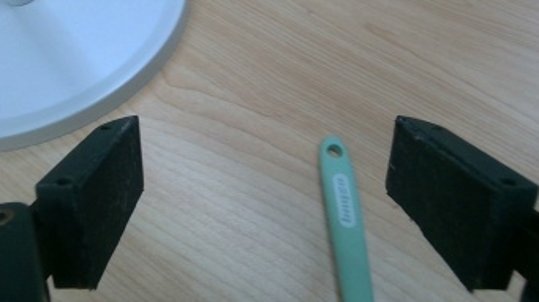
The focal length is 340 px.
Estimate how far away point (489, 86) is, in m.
0.193
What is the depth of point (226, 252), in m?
0.149
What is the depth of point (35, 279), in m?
0.049
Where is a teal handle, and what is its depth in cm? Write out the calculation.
Location: (340, 190)
Edges: (329, 223), (361, 218)
Apparent span = √((361 − 329)² + (223 − 218)²) = 32 px
Real span ≈ 1.4 cm
Distance from the camera = focal length × real span / apparent span = 340 × 1.4 / 32 = 14.9 cm
